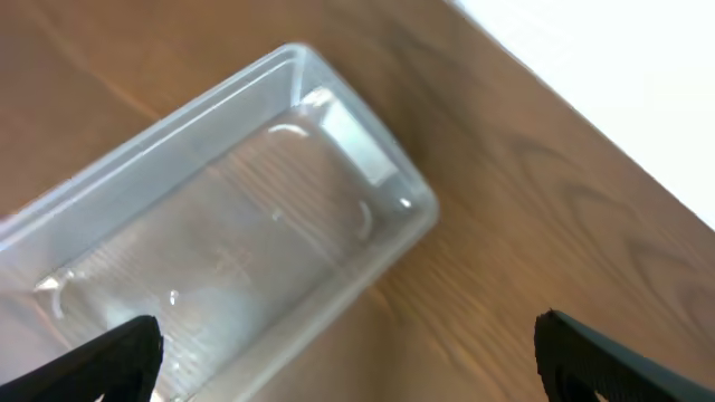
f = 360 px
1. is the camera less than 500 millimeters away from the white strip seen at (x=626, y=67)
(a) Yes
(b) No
a
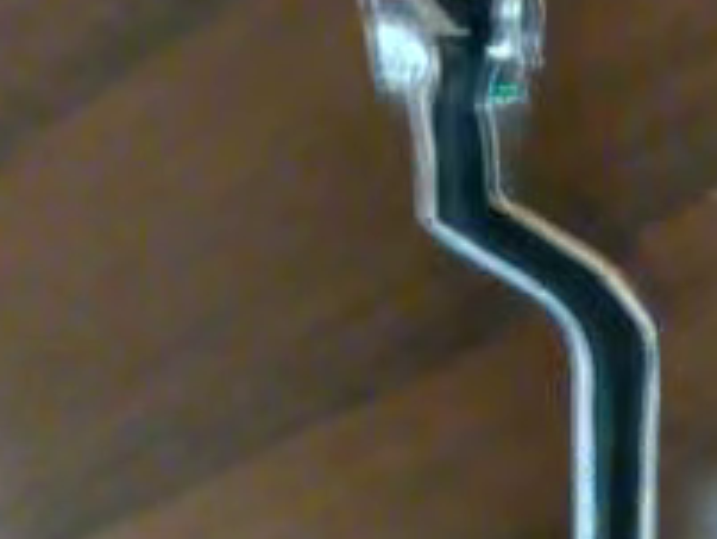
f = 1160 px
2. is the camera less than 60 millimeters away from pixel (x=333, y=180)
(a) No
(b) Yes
a
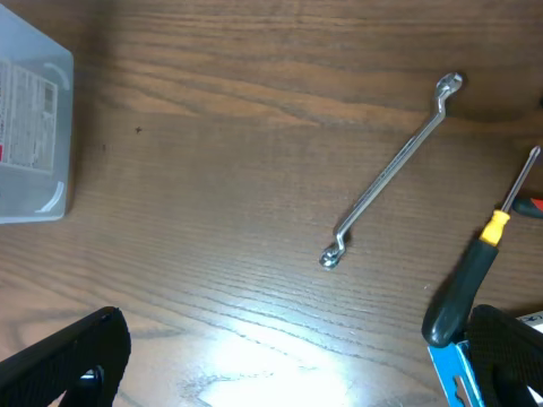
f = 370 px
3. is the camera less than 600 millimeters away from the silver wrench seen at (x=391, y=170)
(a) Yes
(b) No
a
